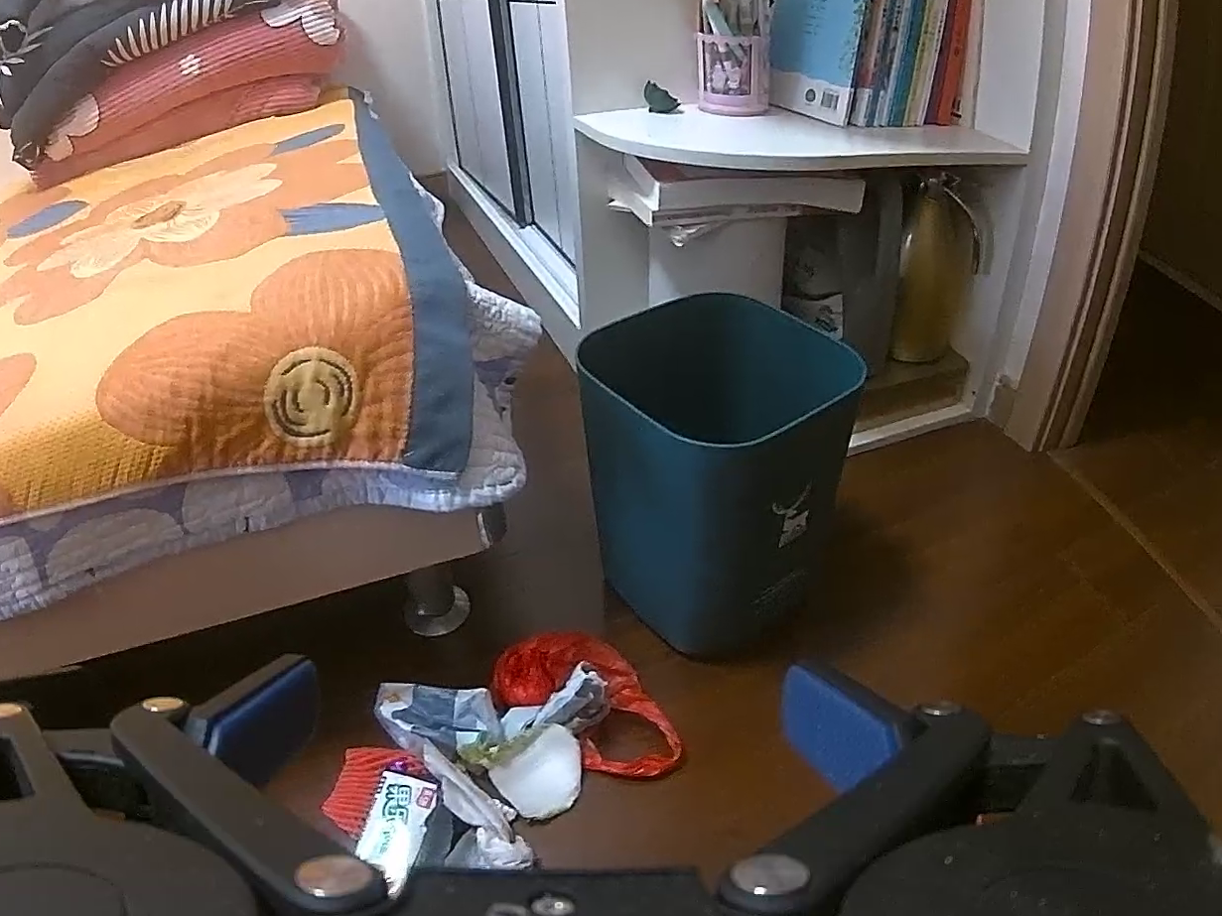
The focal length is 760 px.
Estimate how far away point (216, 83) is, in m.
1.092
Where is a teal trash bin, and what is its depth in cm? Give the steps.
Location: (717, 408)
Endpoints: (711, 293), (754, 635)
Span in pixels = √((754 − 711)² + (635 − 293)²) = 345 px
Physical span ≈ 33.6 cm
Depth = focal length × physical span ÷ span in pixels = 760 × 33.6 ÷ 345 = 74.0 cm
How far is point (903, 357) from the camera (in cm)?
92.2
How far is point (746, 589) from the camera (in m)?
0.652
